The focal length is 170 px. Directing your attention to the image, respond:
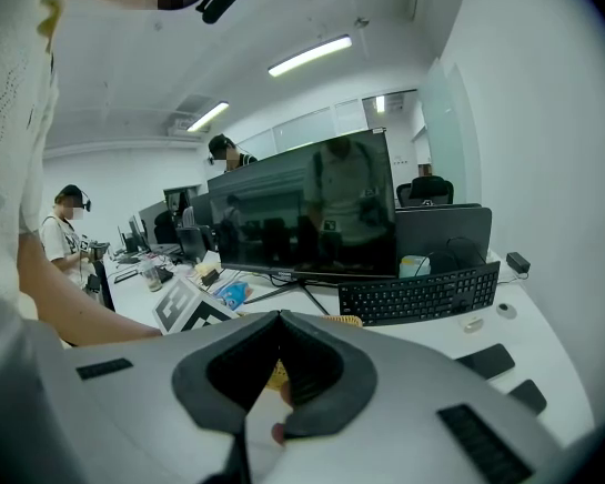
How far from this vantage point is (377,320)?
389mm

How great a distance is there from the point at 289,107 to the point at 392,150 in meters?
1.92

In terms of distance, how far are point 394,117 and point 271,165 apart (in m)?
2.91

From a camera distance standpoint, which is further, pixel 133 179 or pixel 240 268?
pixel 133 179

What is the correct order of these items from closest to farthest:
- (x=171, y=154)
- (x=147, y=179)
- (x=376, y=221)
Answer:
(x=376, y=221) < (x=147, y=179) < (x=171, y=154)

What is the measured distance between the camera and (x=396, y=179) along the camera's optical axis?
2553mm

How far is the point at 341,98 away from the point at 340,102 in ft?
0.26

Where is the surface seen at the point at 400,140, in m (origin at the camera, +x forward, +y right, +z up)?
(2.261, 1.623, 1.594)

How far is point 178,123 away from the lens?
98.29 inches

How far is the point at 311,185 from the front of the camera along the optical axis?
412 millimetres

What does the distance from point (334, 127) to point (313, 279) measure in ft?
9.00

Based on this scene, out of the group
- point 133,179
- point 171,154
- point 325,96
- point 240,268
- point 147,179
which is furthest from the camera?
point 171,154

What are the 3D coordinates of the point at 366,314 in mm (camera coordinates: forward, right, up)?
(392, 160, -179)

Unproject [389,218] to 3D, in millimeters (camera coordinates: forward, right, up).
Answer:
(362, 198, 52)

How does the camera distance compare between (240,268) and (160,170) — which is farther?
(160,170)

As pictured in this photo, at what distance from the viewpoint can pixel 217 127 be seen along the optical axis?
306.5 cm

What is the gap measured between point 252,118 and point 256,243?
3403 millimetres

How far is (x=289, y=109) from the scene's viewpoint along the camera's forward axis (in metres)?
2.44

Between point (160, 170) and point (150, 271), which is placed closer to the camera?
point (150, 271)

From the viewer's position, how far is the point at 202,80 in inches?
73.63

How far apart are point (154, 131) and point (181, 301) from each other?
182.29 inches

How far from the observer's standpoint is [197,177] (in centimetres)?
370.9

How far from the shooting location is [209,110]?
6.992 feet
